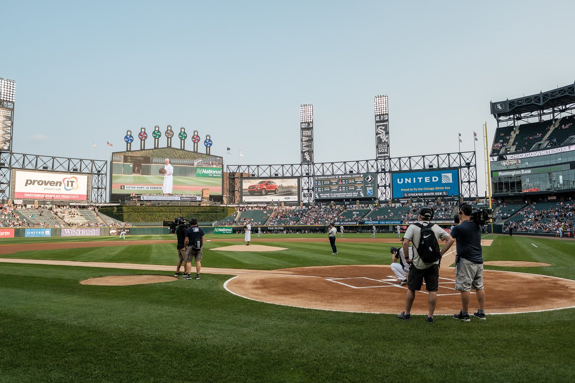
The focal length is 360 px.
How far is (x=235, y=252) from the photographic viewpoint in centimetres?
2122

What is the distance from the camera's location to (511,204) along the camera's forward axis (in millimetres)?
57875

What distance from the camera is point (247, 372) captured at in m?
4.06

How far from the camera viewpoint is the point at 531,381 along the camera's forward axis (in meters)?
3.74

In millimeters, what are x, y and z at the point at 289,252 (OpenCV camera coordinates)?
(146, 3581, 21234)

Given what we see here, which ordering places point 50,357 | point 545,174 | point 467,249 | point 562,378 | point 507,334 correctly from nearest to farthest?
point 562,378, point 50,357, point 507,334, point 467,249, point 545,174

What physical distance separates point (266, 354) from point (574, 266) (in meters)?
14.7

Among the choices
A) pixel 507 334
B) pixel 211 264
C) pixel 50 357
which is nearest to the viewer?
pixel 50 357

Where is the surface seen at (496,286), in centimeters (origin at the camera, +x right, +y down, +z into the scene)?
(561, 254, 972)

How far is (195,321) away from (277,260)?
11.1 m

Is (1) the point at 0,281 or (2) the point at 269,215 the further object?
(2) the point at 269,215

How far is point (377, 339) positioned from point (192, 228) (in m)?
7.18

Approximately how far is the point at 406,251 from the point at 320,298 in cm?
285

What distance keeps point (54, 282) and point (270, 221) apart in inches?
2431

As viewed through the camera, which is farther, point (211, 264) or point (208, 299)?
point (211, 264)

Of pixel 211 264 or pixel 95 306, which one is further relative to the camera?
pixel 211 264

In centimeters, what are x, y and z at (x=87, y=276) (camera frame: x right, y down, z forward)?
(-651, 277, 1178)

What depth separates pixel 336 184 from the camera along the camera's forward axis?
73.9 m

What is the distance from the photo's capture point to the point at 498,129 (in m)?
64.7

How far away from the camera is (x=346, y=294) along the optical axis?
8.76 meters

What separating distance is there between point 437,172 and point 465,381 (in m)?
67.7

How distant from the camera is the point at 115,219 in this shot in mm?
72750

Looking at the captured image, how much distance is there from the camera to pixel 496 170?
191ft
